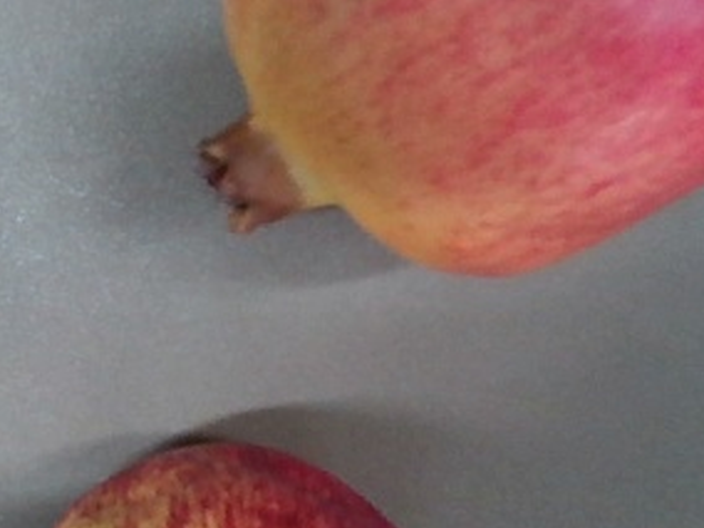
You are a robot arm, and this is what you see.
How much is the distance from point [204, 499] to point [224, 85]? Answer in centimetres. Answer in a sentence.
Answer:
The direct distance between point [204, 499] and point [224, 85] works out to 7.7 centimetres.
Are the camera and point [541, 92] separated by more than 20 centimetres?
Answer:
no
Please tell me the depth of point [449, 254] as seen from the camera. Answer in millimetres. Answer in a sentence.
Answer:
The distance between the lens and point [449, 254] is 129 millimetres.
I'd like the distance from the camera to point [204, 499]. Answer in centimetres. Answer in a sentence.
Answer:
Point [204, 499] appears at a camera distance of 13.7 centimetres.
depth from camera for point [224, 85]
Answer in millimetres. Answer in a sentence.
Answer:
Point [224, 85] is at a depth of 176 millimetres.
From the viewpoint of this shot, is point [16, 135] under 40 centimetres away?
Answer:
yes
